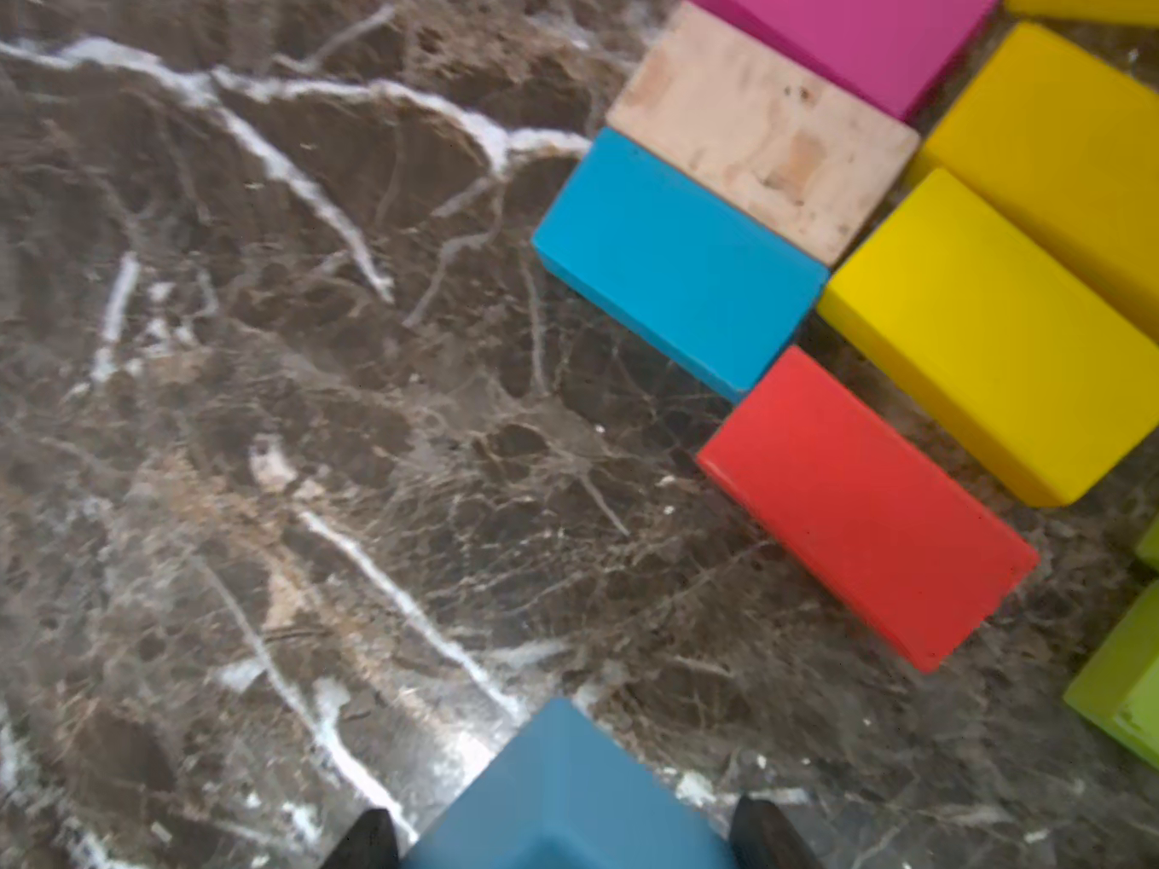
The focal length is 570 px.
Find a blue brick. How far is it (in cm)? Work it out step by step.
Location: (704, 282)
Endpoints: (563, 190), (788, 340)
Size in pixels = √((788 - 563)² + (340 - 190)²) = 270 px
True size ≈ 6.0 cm
Depth = focal length · true size / size in pixels = 570 · 6.0 / 270 = 12.7 cm
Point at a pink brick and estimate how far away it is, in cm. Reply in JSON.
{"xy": [874, 44], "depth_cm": 11.8}
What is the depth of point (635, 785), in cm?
8.2
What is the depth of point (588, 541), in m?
0.14
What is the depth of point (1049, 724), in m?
0.12
